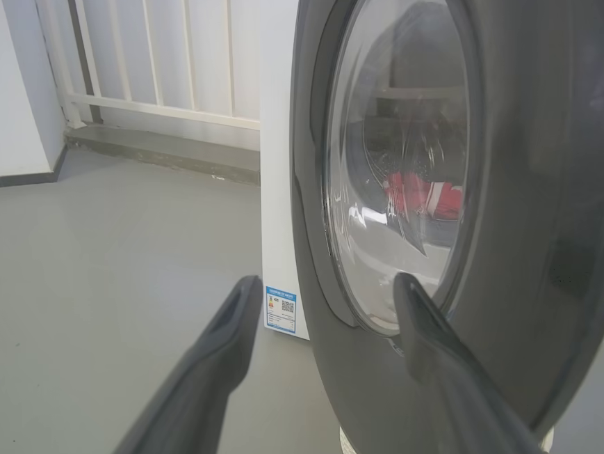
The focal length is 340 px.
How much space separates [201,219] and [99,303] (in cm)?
46.0

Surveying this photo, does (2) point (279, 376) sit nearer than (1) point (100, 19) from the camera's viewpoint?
Yes

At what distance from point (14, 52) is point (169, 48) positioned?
19.97 inches

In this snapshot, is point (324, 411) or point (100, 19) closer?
point (324, 411)

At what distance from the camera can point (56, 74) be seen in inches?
60.03

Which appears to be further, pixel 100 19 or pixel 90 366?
pixel 100 19

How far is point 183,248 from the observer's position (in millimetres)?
1053

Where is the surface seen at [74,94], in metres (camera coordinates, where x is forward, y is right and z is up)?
(1.565, -0.995, 0.579)

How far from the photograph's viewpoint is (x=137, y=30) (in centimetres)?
140.4

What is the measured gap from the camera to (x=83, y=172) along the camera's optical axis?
1.578 m

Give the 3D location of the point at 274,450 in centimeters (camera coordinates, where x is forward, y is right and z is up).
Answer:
(53.5, -4.6, -37.3)

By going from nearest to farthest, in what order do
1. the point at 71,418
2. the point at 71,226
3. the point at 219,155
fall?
1. the point at 71,418
2. the point at 71,226
3. the point at 219,155

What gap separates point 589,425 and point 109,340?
0.993 m

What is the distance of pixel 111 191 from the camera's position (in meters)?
1.399

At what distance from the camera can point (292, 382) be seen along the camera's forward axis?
0.651 metres

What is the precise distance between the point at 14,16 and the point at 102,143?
20.91 inches

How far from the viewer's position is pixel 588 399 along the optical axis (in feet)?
1.997

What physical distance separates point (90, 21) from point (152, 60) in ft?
0.992

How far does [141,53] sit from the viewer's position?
1438mm

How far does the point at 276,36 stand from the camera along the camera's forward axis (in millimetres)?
474

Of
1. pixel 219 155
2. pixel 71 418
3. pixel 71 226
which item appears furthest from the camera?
pixel 219 155

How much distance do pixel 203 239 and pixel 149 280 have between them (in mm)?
234

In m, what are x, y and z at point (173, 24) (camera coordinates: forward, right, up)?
(1.355, -0.484, 0.769)
